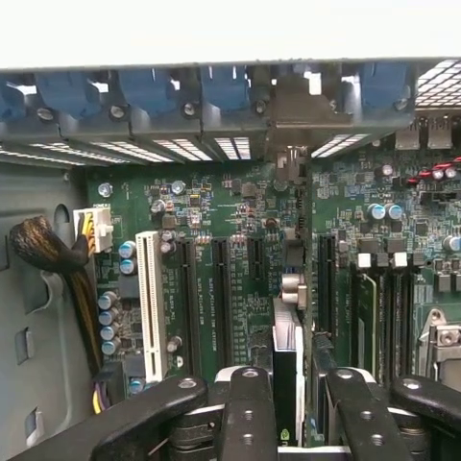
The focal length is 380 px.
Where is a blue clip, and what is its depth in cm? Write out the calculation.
Pixel: (145, 96)
Edge pixels: (123, 94), (173, 88)
Size in the image = √((173 - 123)² + (94 - 88)²) = 50 px
Physical size ≈ 1.3 cm
Depth = focal length · physical size / size in the image = 380 · 1.3 / 50 = 9.9 cm
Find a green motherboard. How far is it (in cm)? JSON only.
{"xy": [241, 279], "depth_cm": 22.4}
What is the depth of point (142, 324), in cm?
21.0
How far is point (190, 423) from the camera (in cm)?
9.3
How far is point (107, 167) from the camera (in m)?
0.214
